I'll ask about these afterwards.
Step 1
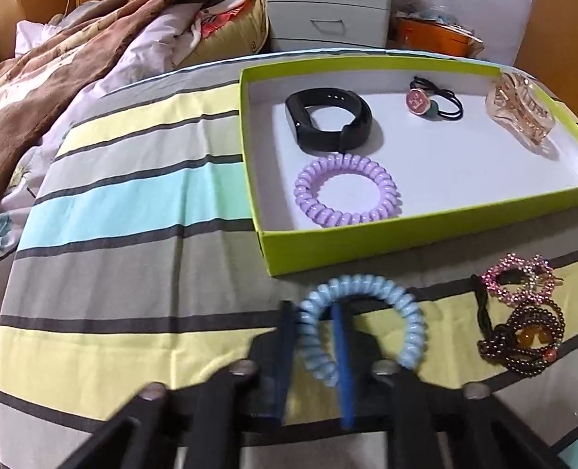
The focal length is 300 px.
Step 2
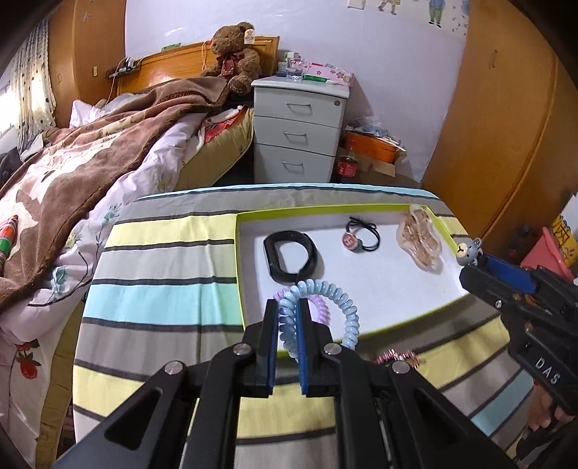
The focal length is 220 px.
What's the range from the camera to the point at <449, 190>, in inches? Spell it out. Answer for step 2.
thirty-four inches
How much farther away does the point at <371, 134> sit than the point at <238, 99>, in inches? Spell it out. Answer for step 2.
eight inches
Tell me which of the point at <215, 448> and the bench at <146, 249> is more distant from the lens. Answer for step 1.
the bench at <146, 249>
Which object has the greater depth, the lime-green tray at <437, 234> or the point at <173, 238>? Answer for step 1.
the point at <173, 238>
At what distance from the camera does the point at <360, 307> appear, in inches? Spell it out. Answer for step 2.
eight inches
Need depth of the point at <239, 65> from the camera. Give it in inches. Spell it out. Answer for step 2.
twenty-nine inches
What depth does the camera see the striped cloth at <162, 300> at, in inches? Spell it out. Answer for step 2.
eight inches
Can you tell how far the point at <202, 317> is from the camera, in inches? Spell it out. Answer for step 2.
seven inches
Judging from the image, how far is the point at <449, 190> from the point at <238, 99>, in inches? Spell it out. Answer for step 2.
forty-four inches
